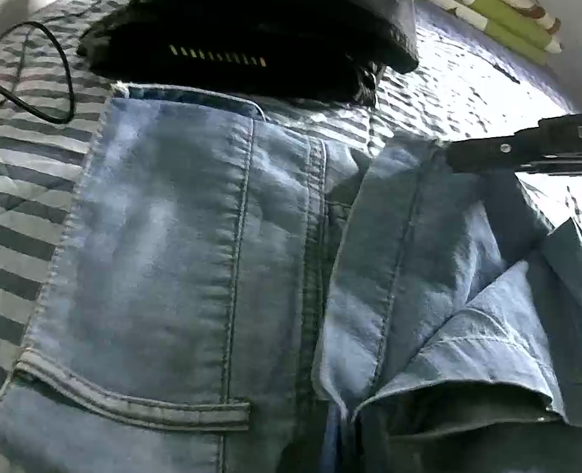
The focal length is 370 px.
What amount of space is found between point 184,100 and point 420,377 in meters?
0.173

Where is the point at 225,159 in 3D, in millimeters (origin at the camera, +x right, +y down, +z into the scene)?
(-32, -37, 177)

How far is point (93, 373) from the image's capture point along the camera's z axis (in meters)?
0.116

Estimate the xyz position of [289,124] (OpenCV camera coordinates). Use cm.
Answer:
(-0.3, -8.3, 26.9)

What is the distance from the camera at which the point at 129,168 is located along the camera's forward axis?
16.1 cm

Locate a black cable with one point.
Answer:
(42, 102)

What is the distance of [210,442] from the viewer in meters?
0.114

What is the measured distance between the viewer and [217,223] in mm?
162

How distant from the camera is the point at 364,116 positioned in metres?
0.314

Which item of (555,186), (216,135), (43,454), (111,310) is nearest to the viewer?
(43,454)

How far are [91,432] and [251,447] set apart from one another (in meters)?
0.059

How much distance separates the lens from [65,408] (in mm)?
106

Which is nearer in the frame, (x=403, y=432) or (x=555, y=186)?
(x=403, y=432)

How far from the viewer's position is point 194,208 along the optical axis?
0.162 meters

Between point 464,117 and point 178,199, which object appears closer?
point 178,199

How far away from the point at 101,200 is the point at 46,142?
108 millimetres

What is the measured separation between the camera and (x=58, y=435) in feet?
0.327

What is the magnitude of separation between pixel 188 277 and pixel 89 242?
0.154 feet
